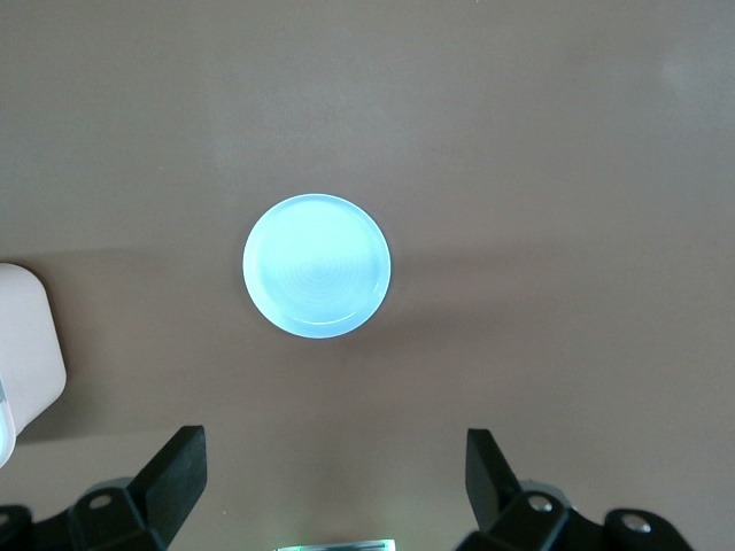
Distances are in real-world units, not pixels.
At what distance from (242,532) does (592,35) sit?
0.820 meters

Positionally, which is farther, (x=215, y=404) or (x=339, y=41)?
(x=215, y=404)

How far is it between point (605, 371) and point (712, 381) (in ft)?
0.511

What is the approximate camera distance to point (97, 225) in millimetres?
559

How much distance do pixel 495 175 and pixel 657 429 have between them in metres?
0.440

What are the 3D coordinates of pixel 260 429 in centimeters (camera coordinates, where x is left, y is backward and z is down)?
(15.5, -62.3, 21.5)

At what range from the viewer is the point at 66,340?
59.1 cm

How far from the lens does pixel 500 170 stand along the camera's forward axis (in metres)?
0.554

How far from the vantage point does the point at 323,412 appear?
0.619m

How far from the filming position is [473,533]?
3.60 inches

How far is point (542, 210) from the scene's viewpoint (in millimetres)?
565

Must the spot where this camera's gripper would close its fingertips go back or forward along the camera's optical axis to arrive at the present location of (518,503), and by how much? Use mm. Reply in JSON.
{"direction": "back", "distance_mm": 57}

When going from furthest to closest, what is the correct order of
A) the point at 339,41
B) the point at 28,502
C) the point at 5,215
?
1. the point at 28,502
2. the point at 5,215
3. the point at 339,41

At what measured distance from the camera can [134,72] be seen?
1.713ft

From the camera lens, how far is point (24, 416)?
1.644ft

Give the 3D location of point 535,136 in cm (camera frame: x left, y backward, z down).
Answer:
(-20.4, -54.5, -17.4)

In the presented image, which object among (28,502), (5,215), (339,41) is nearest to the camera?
(339,41)

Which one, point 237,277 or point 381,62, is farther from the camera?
point 237,277

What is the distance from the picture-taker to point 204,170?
54.7cm

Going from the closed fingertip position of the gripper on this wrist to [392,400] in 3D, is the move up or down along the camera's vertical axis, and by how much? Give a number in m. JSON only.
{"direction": "down", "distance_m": 0.111}

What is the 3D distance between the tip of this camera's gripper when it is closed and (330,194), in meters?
0.427

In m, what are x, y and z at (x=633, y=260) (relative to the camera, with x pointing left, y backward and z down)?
(-0.346, -0.580, -0.023)

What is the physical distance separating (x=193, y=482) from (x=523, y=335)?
529 millimetres

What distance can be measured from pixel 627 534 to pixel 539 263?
52.0 centimetres

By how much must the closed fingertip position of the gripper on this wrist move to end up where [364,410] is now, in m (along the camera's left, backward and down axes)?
(-0.003, -0.455, 0.126)

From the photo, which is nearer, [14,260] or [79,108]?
[79,108]

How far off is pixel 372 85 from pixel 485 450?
490mm
